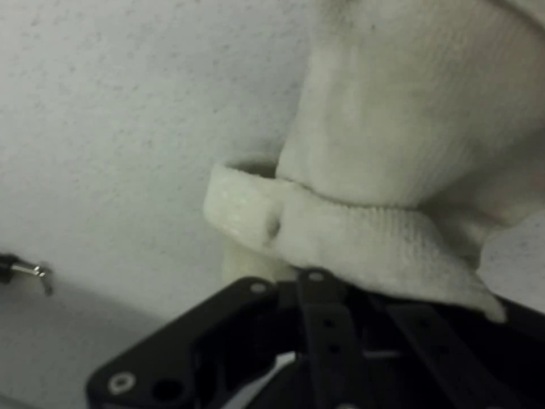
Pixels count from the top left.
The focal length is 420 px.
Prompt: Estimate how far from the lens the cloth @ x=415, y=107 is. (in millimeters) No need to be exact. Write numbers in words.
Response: One hundred forty-three millimetres

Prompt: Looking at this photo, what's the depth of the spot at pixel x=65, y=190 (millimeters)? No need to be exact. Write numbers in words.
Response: Three hundred seven millimetres

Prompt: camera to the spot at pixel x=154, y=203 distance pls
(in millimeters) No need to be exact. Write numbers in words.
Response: Two hundred ninety-nine millimetres

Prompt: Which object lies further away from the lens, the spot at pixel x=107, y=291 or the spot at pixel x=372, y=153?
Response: The spot at pixel x=107, y=291

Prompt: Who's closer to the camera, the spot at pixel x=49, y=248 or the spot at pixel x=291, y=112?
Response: The spot at pixel x=291, y=112

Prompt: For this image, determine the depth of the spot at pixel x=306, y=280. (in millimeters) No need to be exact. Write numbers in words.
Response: One hundred twenty-eight millimetres

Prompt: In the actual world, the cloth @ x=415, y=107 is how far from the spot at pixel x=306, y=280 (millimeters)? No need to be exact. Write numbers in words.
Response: Sixty-nine millimetres

